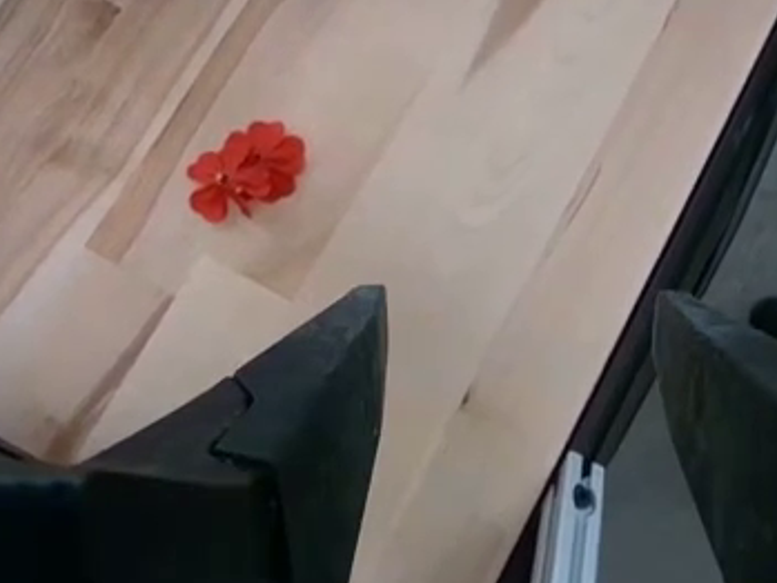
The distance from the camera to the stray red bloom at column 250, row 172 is 0.31 m.
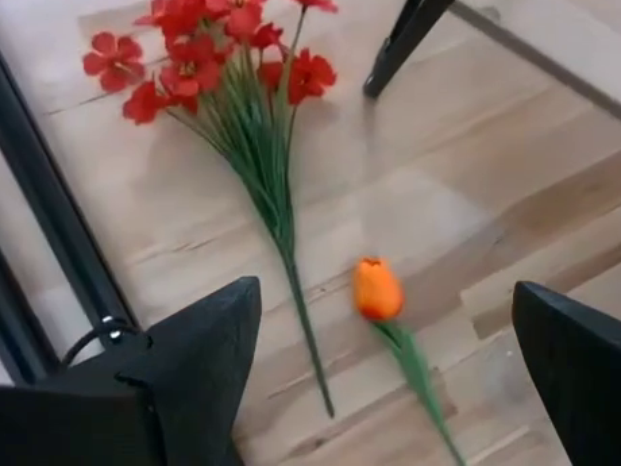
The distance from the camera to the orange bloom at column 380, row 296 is 0.30 m.
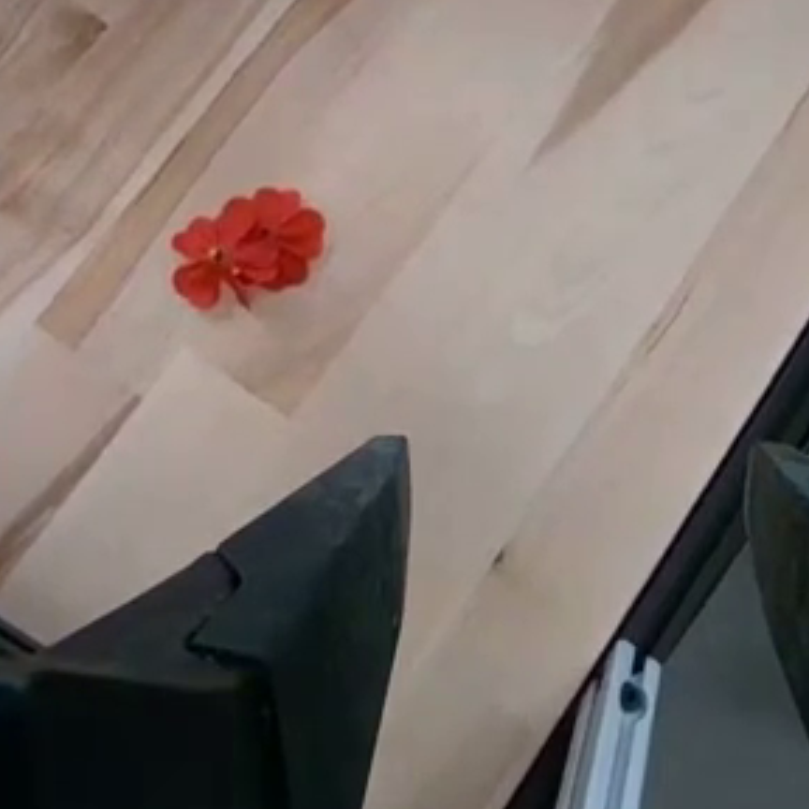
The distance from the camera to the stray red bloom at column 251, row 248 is 0.31 m.
